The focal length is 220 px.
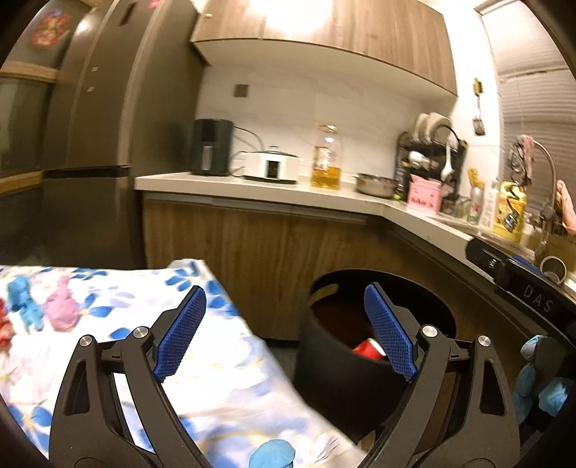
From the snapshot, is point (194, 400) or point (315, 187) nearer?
point (194, 400)

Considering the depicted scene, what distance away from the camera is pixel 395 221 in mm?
664

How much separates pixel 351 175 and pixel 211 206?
907 mm

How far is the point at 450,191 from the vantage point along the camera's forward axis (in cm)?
92.8

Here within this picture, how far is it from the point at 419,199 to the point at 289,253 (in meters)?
0.598

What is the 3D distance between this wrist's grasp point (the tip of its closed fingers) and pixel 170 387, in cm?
18.7

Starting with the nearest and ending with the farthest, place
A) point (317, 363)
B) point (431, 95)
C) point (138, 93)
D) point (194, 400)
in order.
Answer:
point (194, 400)
point (317, 363)
point (138, 93)
point (431, 95)

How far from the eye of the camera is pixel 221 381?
197 mm

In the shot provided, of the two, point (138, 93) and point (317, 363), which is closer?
point (317, 363)

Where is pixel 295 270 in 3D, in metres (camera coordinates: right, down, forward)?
(0.038, 0.164, 0.857)

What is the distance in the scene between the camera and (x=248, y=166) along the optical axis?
1017 millimetres

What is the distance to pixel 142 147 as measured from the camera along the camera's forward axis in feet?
2.363

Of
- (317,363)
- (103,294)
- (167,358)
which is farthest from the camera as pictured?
(103,294)

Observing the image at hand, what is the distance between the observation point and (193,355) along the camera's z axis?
0.226 meters

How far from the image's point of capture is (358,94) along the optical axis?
1.169 metres

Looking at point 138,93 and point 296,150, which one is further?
point 296,150

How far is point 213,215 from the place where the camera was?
792 millimetres

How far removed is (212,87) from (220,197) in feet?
2.966

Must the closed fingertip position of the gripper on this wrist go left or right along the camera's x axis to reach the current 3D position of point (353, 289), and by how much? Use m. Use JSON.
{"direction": "right", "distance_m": 0.122}

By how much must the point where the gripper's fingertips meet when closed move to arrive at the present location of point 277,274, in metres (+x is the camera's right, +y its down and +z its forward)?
(-0.030, 0.142, 0.728)

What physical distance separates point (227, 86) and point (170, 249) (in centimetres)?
104.6

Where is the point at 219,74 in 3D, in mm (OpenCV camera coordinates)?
(-425, -1003, 1113)

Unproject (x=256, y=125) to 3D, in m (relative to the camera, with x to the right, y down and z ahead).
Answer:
(-0.175, -0.631, 1.216)

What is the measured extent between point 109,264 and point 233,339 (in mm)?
790

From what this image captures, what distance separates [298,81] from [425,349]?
145.7 cm

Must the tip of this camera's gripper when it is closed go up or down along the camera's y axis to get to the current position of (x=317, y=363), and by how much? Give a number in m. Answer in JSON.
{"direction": "down", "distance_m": 0.119}

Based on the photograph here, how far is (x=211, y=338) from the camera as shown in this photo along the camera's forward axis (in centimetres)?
26.6
